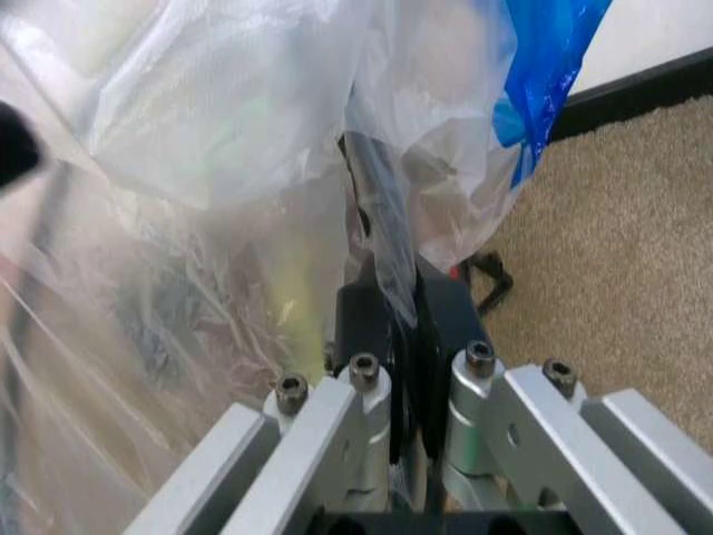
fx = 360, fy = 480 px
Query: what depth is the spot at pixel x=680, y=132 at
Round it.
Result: The camera is 40 centimeters from the spot at pixel x=680, y=132.
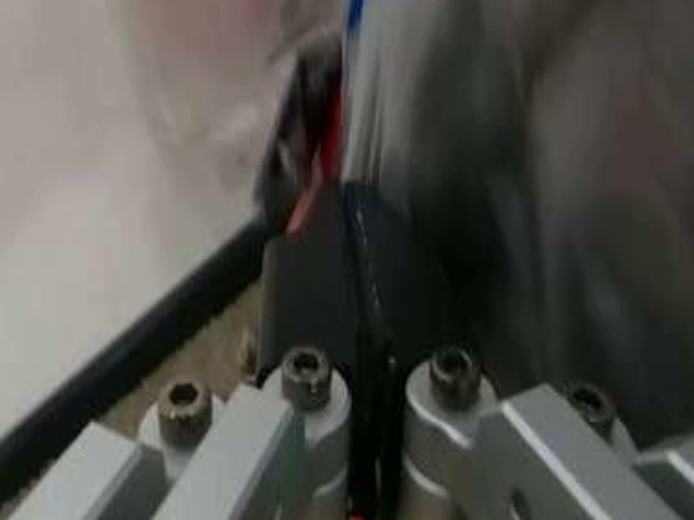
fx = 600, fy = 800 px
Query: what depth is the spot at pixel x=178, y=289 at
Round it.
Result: The camera is 47 centimeters from the spot at pixel x=178, y=289.
